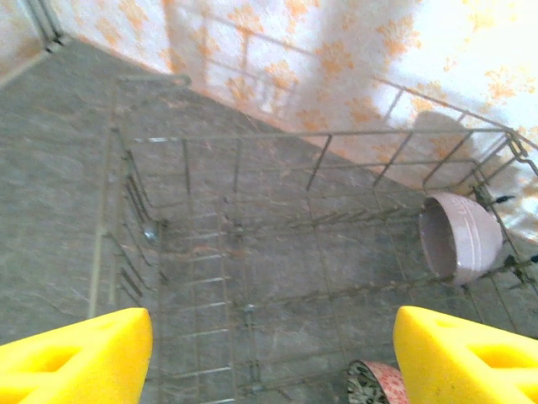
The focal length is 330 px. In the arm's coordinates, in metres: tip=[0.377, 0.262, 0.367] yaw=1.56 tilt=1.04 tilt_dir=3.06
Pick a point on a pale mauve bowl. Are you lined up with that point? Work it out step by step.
Pale mauve bowl: at (458, 236)
Where the gripper would land if lowered vertically: (237, 390)
Error right in the image ≈ 0.227 m
Error up in the image ≈ 0.138 m
Image right, in the arm's axes = (cos(yaw), sin(yaw)) = (cos(1.56), sin(1.56)) = (0.011, 1.000)
Image up, in the arm's axes = (-sin(yaw), cos(yaw)) = (-1.000, 0.011)
Move = error right × image right + error up × image up = 0.227 × (0.011, 1.000) + 0.138 × (-1.000, 0.011) = (-0.136, 0.229) m
Target = tip + move = (0.377, 0.262) + (-0.136, 0.229) = (0.241, 0.491) m
Length of the move = √((-0.136)² + 0.229²) = 0.266 m
Lined up (within 0.02 m)? 0.266 ≥ 0.02, so no
